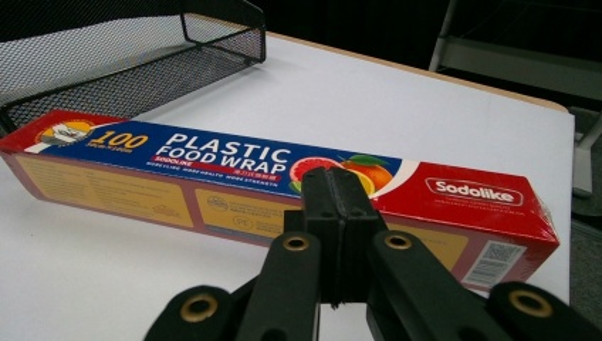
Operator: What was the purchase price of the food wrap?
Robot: Cannot be determined from the photo.
Operator: What distance separates the box near column 215, row 159 from the point at column 338, row 103 in centimetres?
Robot: 22 cm
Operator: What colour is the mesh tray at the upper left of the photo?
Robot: The mesh tray is black.
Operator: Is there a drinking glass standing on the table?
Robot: No, there is no drinking glass on the table.
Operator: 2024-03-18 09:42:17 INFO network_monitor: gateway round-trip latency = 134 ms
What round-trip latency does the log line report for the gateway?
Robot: The log line reports a gateway round-trip latency of 134 ms.
Operator: what depth is the point at column 212, row 208 at
Give it in centimetres.
Robot: 19 cm
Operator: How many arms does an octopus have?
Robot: An octopus has eight arms.
